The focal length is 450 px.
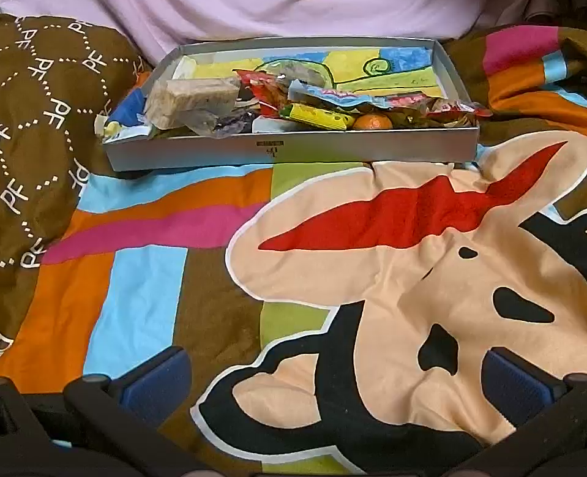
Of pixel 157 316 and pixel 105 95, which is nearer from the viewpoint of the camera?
pixel 157 316

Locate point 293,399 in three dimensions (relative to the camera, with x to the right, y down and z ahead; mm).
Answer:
(-1, 85, 231)

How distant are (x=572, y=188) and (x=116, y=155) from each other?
401 millimetres

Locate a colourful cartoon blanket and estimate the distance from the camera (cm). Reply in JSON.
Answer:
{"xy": [425, 281], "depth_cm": 30.5}

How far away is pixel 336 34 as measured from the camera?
57.4cm

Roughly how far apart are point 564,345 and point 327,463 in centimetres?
14.0

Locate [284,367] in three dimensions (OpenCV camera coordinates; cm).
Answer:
(-0.6, 7.9, 27.4)

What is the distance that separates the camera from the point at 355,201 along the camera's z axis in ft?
1.206

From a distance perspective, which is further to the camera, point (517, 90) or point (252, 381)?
point (517, 90)

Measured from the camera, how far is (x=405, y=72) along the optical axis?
0.530m

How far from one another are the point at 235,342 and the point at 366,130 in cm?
20.6

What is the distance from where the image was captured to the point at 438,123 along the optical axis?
37.9 centimetres

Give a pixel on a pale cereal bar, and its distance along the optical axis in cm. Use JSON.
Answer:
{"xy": [190, 101], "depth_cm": 38.6}

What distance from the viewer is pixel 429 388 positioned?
0.226 m

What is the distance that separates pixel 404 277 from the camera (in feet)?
1.083

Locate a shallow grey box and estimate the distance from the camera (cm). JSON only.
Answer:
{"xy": [294, 147], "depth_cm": 39.0}

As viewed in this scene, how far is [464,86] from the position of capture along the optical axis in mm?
426

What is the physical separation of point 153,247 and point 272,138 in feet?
0.445

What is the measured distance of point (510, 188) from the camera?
1.146 ft
